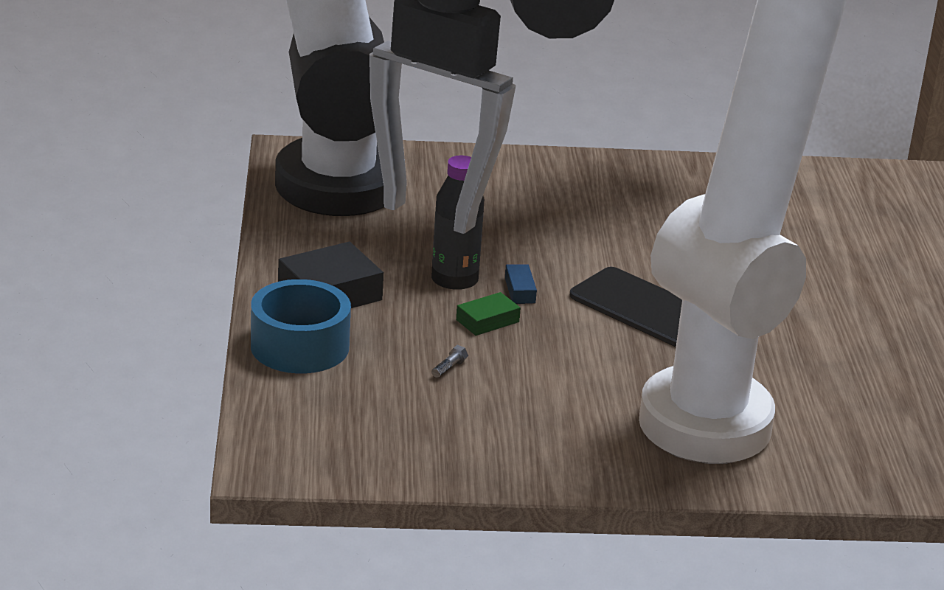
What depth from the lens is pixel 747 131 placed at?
5.839 feet

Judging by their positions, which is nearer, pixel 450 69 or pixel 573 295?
pixel 450 69

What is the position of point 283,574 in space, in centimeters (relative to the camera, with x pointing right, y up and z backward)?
(-28.4, -42.0, -313.1)

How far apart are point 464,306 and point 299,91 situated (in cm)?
30.5

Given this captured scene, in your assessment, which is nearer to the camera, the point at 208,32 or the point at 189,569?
the point at 189,569

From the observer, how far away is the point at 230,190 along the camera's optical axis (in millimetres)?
4163

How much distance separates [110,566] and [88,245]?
978 millimetres

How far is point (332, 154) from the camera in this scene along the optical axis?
2252 mm

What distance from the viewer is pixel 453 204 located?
2096mm

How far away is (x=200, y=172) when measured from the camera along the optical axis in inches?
166.12

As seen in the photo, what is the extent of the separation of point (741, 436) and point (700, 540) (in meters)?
1.408

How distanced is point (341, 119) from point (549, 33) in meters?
0.269

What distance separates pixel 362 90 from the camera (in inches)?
86.51

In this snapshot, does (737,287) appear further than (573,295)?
No

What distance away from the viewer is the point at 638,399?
78.28 inches

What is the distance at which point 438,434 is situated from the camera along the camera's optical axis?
6.286 feet

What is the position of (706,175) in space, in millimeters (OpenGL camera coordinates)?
(270, 137, -2400)
